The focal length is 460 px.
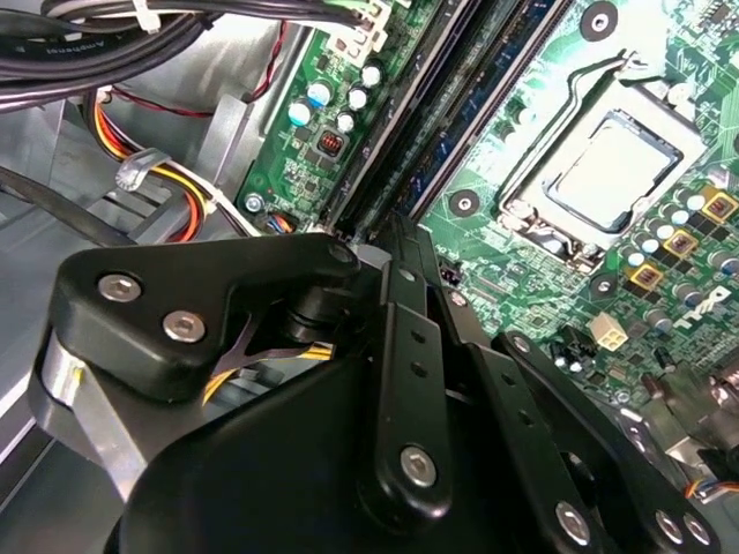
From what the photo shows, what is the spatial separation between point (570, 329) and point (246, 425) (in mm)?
183

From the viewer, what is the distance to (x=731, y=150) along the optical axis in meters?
0.168

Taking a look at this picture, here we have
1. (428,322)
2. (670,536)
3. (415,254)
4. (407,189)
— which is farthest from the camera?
(407,189)

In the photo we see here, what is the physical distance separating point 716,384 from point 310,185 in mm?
213

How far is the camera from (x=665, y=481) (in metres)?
0.093

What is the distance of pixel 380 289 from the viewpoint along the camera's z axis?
11.6 centimetres

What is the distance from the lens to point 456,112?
0.530ft

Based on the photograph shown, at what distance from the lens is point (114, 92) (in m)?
0.179

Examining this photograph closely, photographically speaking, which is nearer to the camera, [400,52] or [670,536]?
[670,536]

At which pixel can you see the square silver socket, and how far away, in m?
(606, 167), 0.169 m

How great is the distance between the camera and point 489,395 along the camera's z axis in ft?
0.292

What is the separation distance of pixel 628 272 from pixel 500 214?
0.203 feet

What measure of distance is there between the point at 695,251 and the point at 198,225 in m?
0.202

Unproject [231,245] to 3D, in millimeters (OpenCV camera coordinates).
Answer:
(-30, -6, 99)

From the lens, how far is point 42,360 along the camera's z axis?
0.079 m

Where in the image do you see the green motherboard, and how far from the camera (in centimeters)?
(543, 278), 20.1 centimeters

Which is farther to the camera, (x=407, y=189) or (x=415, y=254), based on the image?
(x=407, y=189)

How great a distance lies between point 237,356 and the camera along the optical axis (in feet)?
0.332

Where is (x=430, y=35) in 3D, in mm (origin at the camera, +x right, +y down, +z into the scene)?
(20, -77, 147)
